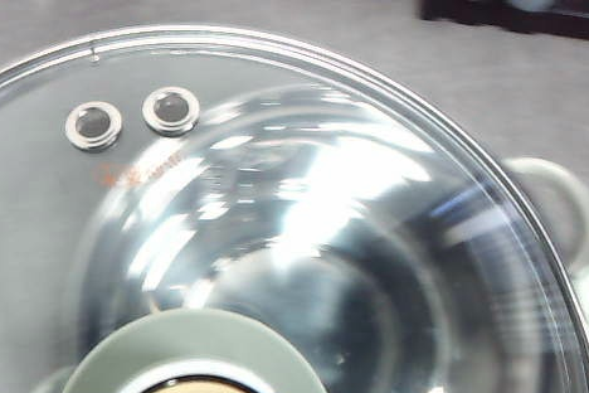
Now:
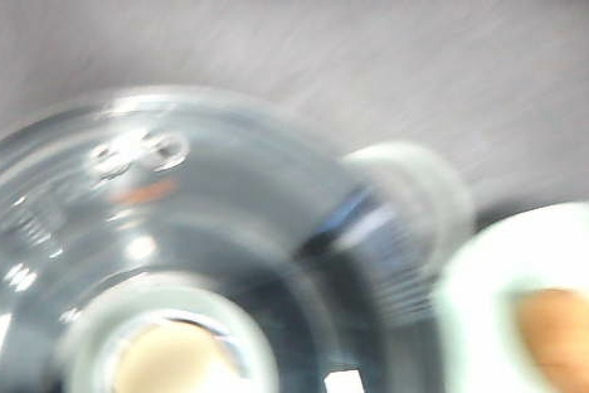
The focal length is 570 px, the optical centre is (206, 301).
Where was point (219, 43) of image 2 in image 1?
[378, 54]
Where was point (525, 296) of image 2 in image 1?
out of view
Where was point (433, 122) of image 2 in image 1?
[569, 154]
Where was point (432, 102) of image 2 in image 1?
[570, 136]
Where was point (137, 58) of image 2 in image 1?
hidden
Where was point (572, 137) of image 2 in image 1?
out of view
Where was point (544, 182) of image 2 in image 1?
out of view
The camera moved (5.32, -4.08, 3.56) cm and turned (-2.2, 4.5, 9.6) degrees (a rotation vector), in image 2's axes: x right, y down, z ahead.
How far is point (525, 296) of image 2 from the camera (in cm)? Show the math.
In image 1: out of view, so can't triangulate
Depth ≈ 39.9 cm
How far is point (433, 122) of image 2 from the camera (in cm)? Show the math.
In image 1: (569, 154)
Lens distortion: small
Corrected for the turn = (569, 154) rotated by (2.2, -4.5, -9.6) degrees = (483, 84)
Parallax in x = 483 − 433 = 50 px
Pixels from centre = 483 − 206 = 277 px
Depth = (focal length × move right − pixels from centre × move ahead) / parallax = (570 × 5.32 − 277 × 3.56) / 50 = (3032.4 − 986.12) / 50 = 2046.28 / 50 = 40.9 cm
